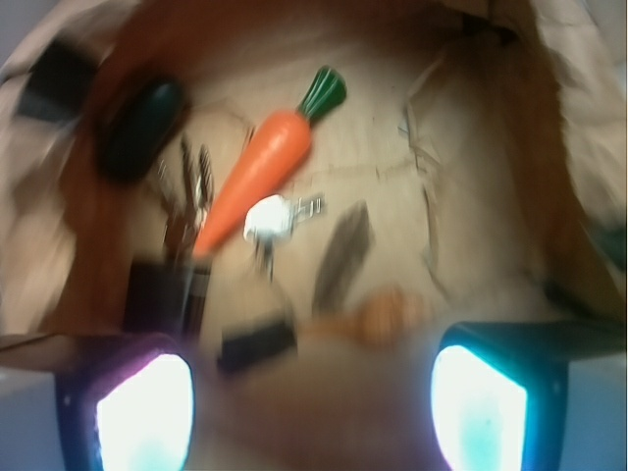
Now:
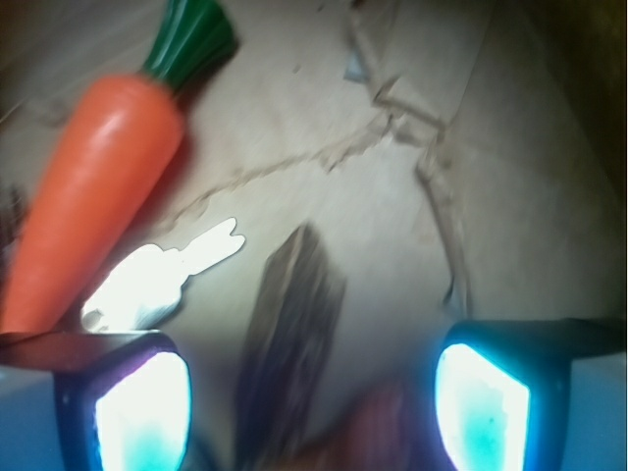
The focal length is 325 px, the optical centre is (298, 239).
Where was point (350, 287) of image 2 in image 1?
[377, 238]
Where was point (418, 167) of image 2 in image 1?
[424, 185]
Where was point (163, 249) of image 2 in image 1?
[284, 199]
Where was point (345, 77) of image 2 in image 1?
[397, 130]
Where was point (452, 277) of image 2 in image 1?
[428, 243]
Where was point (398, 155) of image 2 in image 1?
[415, 177]
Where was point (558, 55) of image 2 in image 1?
[513, 141]
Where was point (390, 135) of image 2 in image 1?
[413, 165]
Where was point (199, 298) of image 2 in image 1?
[298, 228]
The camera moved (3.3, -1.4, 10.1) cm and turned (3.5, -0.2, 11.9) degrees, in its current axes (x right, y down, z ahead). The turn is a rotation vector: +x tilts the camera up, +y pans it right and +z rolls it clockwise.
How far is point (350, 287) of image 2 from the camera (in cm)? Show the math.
Match in image 1: (377, 238)
Lens distortion: small
Without the rotation = (377, 238) rotated by (-3.5, 0.2, -11.9) degrees = (378, 241)
Parallax in y = 241 − 287 = -46 px
Pixels from centre = 241 − 239 = 2 px
Depth = (focal length × move down − pixels from centre × move ahead) ÷ parallax = (325 × (-1.4) − 2 × 10.1) ÷ (-46) = (-455 − 20.2) ÷ (-46) = -475.2 ÷ (-46) = 10.3 cm
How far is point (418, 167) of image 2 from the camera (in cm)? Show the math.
Match in image 1: (424, 185)
Lens distortion: small
Without the rotation = (424, 185) rotated by (-3.5, 0.2, -11.9) degrees = (412, 180)
Parallax in y = 180 − 167 = 13 px
Pixels from centre = 180 − 239 = -59 px
Depth = (focal length × move down − pixels from centre × move ahead) ÷ parallax = (325 × (-1.4) − (-59) × 10.1) ÷ 13 = (-455 − (-595.9)) ÷ 13 = 140.9 ÷ 13 = 10.8 cm
